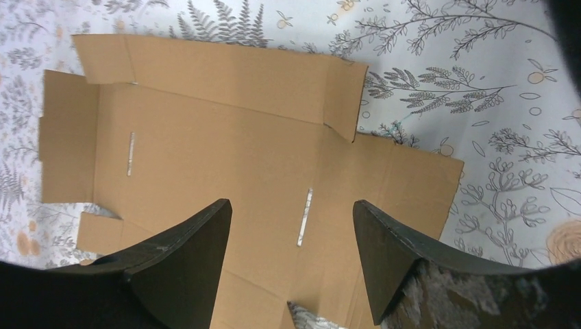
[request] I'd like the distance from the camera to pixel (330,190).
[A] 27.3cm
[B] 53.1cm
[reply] [A] 27.3cm
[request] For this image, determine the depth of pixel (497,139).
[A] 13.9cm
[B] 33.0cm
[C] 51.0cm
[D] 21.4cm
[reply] [D] 21.4cm
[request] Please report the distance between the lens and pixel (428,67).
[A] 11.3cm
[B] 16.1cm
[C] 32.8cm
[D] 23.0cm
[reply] [D] 23.0cm
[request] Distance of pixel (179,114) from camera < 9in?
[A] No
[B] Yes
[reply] [A] No
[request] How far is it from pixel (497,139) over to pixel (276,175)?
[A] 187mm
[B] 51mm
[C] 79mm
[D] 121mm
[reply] [A] 187mm
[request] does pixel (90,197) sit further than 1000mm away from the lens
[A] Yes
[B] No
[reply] [B] No
